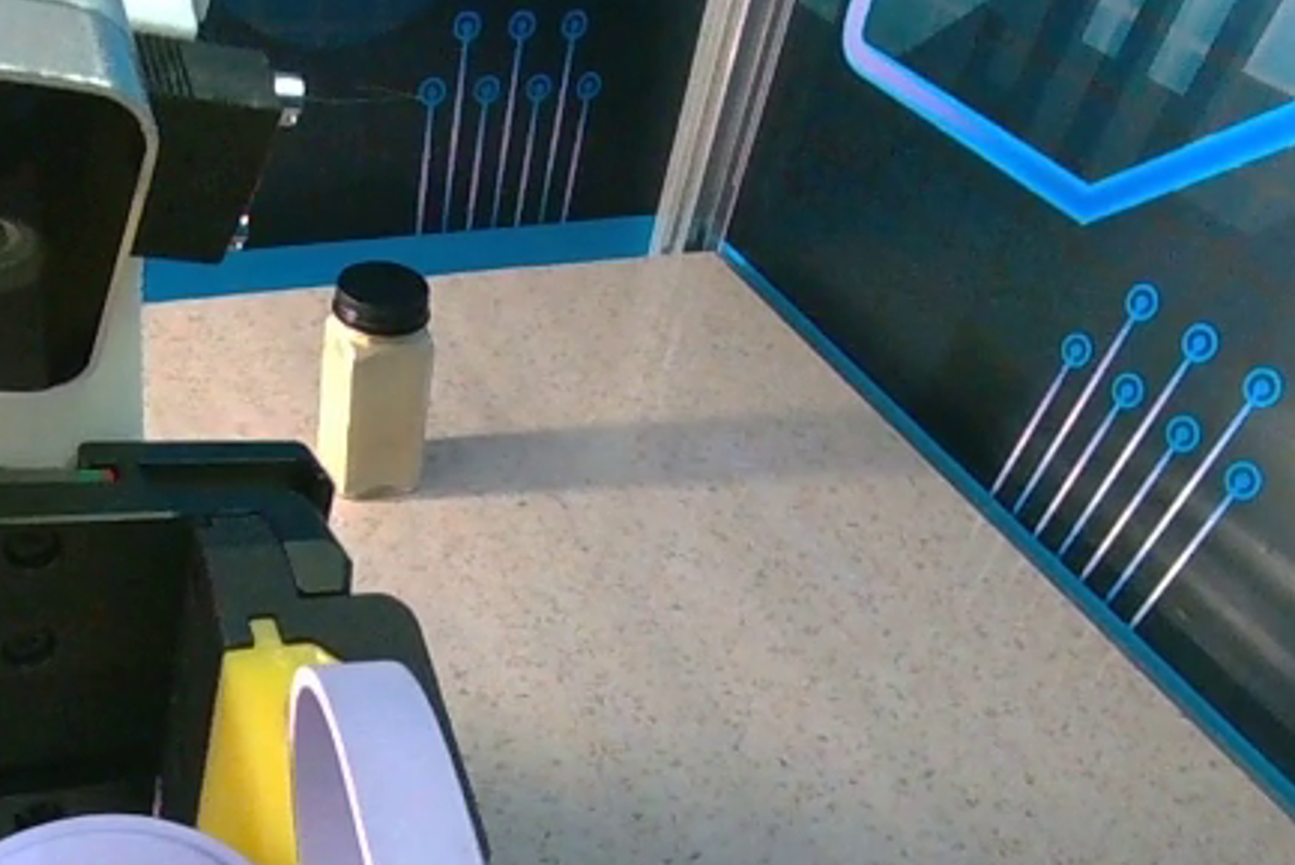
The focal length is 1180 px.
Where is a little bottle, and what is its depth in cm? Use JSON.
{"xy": [378, 345], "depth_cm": 51.4}
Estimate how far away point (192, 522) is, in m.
0.147
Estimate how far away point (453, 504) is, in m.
0.582
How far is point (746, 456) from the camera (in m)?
0.646
